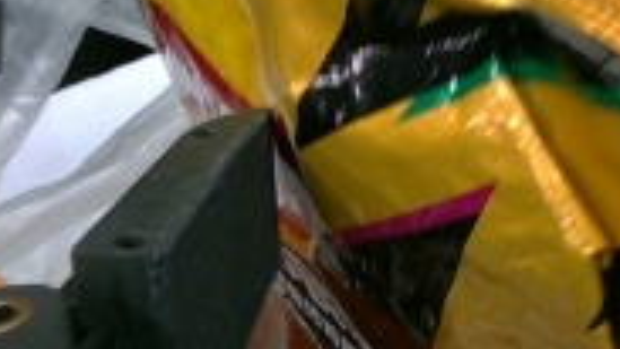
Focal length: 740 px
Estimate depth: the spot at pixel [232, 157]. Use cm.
8.8 cm

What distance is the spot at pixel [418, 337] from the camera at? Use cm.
8.7 cm

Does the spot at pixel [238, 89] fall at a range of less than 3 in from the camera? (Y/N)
N

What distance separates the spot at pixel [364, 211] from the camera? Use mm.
84 mm

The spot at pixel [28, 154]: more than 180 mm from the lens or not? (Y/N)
Y

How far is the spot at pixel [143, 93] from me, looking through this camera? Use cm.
39.9 cm

